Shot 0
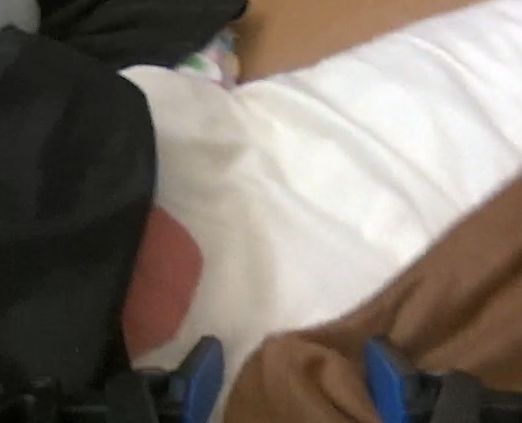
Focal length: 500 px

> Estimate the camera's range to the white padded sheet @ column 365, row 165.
Around 185 mm
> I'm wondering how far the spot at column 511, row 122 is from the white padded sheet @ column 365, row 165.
Around 64 mm
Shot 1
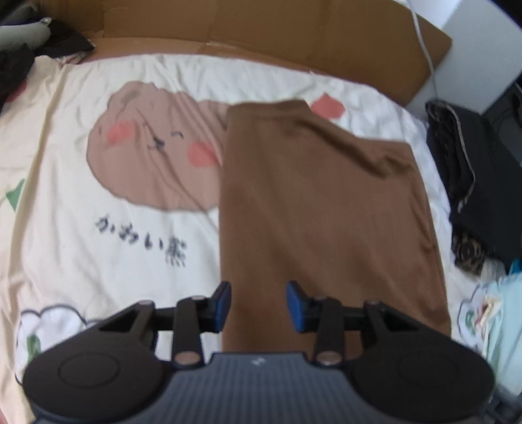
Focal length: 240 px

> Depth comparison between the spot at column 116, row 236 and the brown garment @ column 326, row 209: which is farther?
The brown garment @ column 326, row 209
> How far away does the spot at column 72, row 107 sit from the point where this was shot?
Around 235 mm
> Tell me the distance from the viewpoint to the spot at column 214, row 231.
Around 220 mm
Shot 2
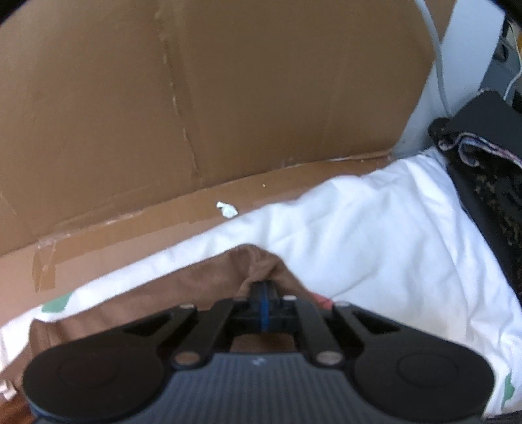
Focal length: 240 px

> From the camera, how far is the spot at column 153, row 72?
Around 116 mm
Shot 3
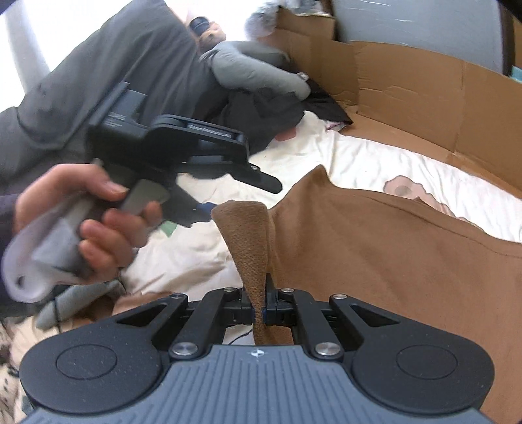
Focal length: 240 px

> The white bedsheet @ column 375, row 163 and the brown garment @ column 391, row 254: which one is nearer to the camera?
The brown garment
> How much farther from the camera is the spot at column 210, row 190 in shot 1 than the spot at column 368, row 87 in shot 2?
70 mm
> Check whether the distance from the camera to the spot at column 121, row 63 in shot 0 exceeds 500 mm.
Nope
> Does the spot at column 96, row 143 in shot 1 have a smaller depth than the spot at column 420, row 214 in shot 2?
Nope
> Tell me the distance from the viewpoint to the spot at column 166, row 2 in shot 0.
Around 273 mm
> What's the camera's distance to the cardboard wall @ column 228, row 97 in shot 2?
Around 149 mm
